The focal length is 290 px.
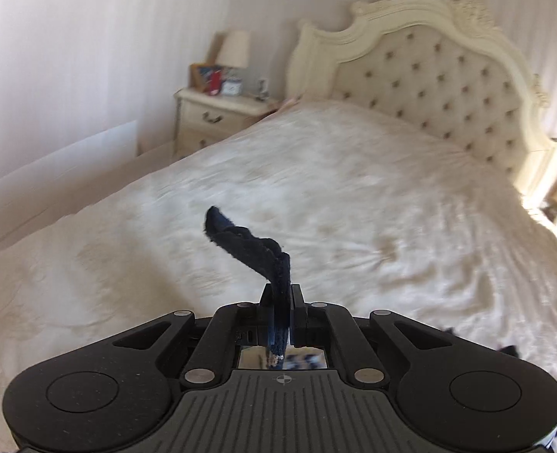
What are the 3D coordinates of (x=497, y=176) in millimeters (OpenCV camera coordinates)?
(1116, -254, 1141)

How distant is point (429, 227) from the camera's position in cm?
69.9

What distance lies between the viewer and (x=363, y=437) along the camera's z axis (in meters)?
0.042

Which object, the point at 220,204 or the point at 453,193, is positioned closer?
the point at 220,204

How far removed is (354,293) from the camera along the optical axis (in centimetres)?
44.8

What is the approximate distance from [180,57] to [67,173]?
0.835m

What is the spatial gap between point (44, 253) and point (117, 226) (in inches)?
4.94

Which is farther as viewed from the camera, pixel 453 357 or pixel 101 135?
pixel 101 135

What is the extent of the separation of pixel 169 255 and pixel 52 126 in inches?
35.51

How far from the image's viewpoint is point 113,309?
0.299m

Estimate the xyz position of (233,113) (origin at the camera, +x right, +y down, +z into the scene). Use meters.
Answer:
(-0.227, -0.564, 1.352)

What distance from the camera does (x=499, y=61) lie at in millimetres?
987

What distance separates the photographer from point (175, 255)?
15.65 inches

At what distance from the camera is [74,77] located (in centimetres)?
77.4

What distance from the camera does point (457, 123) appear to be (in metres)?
1.266

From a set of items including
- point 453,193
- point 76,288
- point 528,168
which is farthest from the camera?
point 528,168

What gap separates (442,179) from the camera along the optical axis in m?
1.029

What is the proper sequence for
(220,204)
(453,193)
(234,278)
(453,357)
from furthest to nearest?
1. (453,193)
2. (220,204)
3. (234,278)
4. (453,357)

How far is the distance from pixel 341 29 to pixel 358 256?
54.20 inches

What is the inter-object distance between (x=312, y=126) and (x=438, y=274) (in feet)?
2.379

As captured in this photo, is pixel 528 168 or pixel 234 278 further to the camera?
pixel 528 168

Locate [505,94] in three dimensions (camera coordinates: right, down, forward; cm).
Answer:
(122.2, -71.4, 106.8)

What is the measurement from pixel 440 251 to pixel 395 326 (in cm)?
64.2
